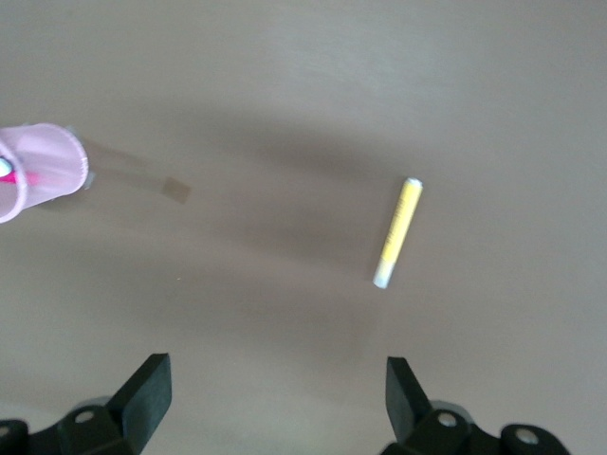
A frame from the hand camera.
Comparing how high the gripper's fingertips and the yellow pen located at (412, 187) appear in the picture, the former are lower.
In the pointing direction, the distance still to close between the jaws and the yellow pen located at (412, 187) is 0.243 metres.
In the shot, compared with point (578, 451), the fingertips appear higher.
